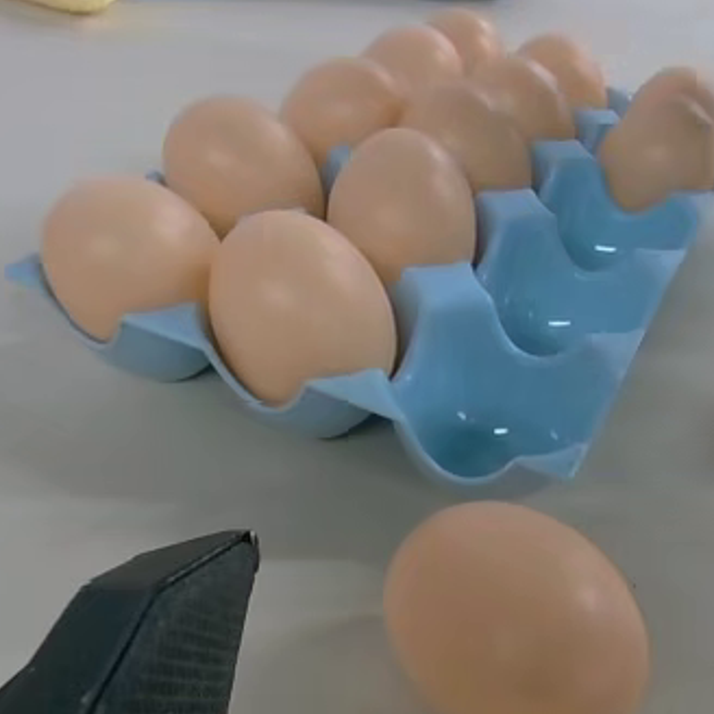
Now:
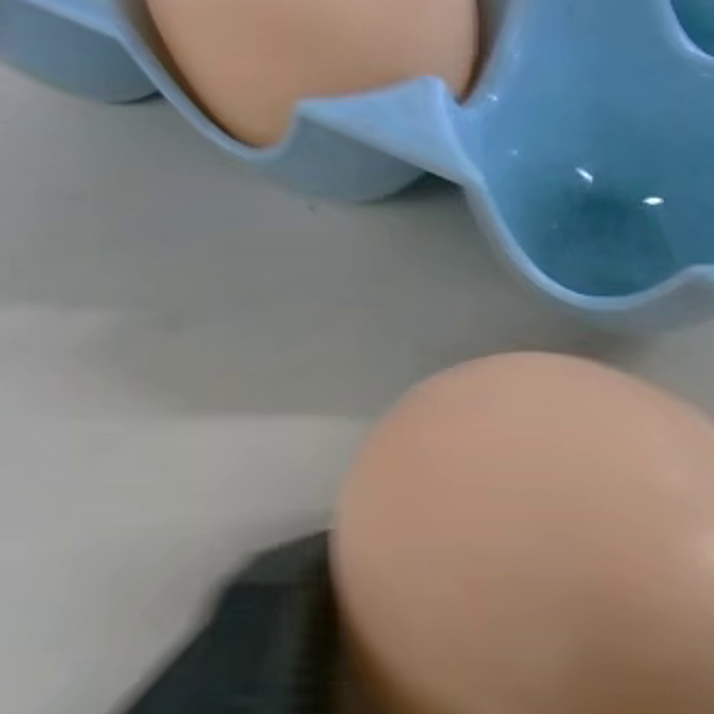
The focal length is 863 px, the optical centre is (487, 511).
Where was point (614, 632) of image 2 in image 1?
[539, 626]
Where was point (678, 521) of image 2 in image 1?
[567, 575]
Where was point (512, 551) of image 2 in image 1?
[484, 591]
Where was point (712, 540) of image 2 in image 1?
[585, 585]
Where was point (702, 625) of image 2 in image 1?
[583, 623]
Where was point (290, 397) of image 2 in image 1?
[319, 549]
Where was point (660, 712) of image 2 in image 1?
[565, 667]
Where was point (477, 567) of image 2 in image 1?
[466, 600]
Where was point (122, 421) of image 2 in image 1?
hidden
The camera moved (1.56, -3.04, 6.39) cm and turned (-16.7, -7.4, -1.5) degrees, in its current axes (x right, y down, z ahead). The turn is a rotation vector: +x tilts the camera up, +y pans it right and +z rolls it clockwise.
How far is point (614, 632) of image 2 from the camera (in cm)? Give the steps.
Match in image 1: (539, 626)
Lens distortion: small
Without the rotation = (539, 626) rotated by (16.7, 7.4, 1.5) degrees = (654, 375)
Disparity in y = 375 - 632 = -257 px
Pixels from centre = 375 - 511 = -136 px
Depth = (focal length × move down - pixels from centre × move ahead) / disparity = (863 × (-3.04) - (-136) × 6.39) / (-257) = (-2623.52 - (-869.04)) / (-257) = -1754.48 / (-257) = 6.8 cm
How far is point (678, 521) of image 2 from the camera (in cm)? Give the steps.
Match in image 1: (567, 575)
Lens distortion: small
Without the rotation = (567, 575) rotated by (16.7, 7.4, 1.5) degrees = (687, 322)
Disparity in y = 322 - 521 = -199 px
Pixels from centre = 322 - 511 = -189 px
Depth = (focal length × move down - pixels from centre × move ahead) / disparity = (863 × (-3.04) - (-189) × 6.39) / (-199) = (-2623.52 - (-1207.71)) / (-199) = -1415.81 / (-199) = 7.1 cm
